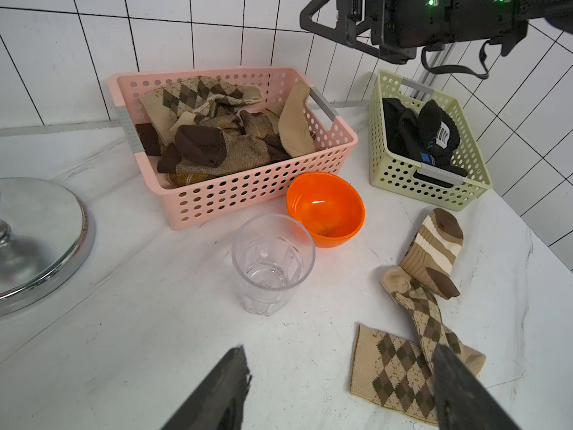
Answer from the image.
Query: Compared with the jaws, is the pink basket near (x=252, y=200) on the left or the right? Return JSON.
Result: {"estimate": "left"}
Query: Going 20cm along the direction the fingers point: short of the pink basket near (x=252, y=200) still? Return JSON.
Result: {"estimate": true}
